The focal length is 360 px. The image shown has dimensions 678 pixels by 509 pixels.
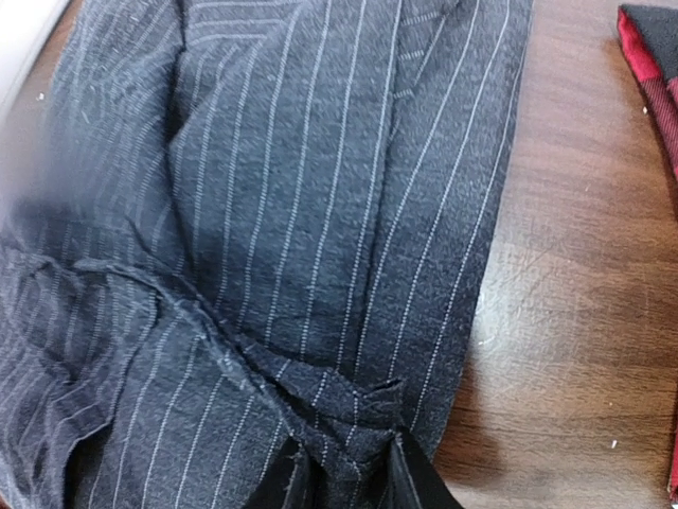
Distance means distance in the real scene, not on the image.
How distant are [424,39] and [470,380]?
0.110 metres

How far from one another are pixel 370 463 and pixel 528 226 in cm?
8.6

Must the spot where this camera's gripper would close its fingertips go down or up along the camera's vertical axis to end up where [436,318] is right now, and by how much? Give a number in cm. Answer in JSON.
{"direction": "up", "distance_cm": 3.6}

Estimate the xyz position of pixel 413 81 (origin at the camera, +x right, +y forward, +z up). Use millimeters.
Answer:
(22, 104, 54)

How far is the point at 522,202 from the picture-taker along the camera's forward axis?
0.106 metres

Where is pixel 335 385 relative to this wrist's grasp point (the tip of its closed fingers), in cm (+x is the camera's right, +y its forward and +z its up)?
(-0.4, 0.5, 1.7)

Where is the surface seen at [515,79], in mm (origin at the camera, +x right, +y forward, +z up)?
(56, 100, 57)

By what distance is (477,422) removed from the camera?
10.0 centimetres

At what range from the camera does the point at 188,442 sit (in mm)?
99

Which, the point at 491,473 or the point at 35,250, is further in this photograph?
the point at 35,250

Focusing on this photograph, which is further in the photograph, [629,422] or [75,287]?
[75,287]

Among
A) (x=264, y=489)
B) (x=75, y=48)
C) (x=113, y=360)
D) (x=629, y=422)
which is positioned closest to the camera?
(x=264, y=489)

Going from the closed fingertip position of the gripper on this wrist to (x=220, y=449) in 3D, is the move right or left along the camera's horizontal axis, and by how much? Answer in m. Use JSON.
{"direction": "left", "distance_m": 0.041}

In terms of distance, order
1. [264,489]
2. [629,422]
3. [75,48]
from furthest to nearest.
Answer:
[75,48] > [629,422] > [264,489]

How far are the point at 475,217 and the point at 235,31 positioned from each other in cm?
13.1

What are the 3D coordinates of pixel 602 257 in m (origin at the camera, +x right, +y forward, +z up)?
(0.084, 0.097, -0.002)

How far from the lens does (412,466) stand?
0.070m

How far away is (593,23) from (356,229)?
0.136 m

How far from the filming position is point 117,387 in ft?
0.358

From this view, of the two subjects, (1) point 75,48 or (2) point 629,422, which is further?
(1) point 75,48

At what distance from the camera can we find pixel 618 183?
0.097 meters

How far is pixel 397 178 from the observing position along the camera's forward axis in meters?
0.105

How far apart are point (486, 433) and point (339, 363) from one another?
0.053 meters

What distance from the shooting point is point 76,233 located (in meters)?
0.127

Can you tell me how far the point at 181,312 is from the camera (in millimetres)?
110

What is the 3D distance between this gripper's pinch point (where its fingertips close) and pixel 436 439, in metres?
0.026

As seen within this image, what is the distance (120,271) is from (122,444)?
64mm
